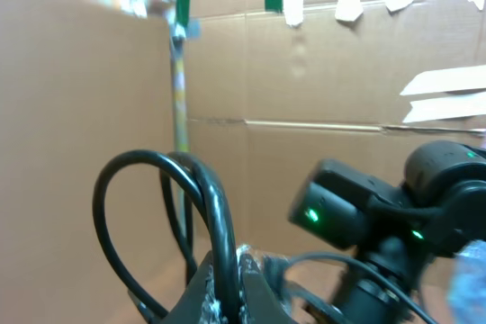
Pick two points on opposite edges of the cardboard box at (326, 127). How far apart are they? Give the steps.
Real size ≈ 79.2 cm
Edge pixels: (189, 128), (485, 126)
Size in the image = √((485 - 189)² + (128 - 126)²) = 296 px
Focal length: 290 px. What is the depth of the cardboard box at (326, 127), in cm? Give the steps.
Distance = focal length × real size / size in the image = 290 × 79.2 / 296 = 77.6 cm
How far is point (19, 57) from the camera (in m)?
0.51
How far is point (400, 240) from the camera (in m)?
0.24
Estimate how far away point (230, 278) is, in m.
0.07
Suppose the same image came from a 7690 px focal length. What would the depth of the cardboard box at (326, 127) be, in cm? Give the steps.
Distance = focal length × real size / size in the image = 7690 × 79.2 / 296 = 2057.6 cm
